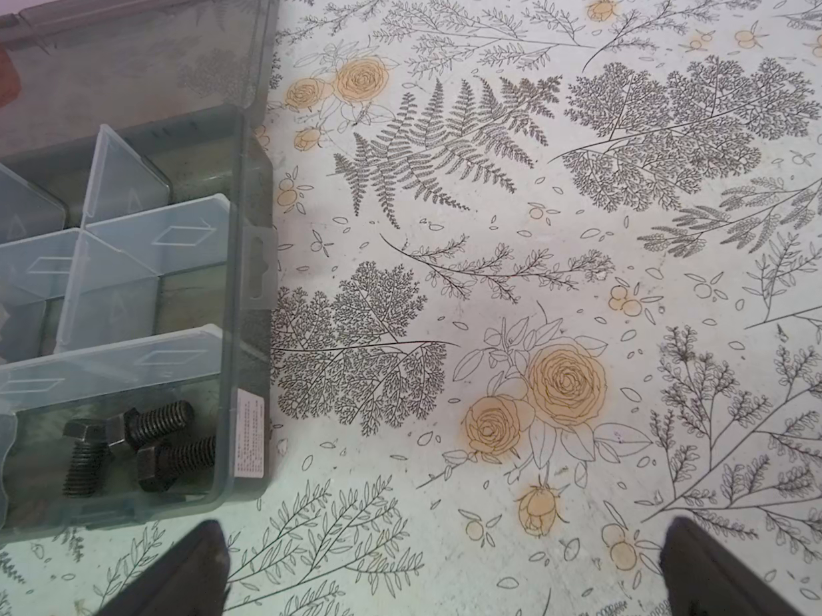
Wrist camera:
**Question:** Relative to the sticker, is the gripper on the right or the left in this photo?
**Answer:** Right

**Question:** Will moving the gripper forward by 14 cm undershoot the sticker at the fingertips? Reply YES or NO.
**Answer:** NO

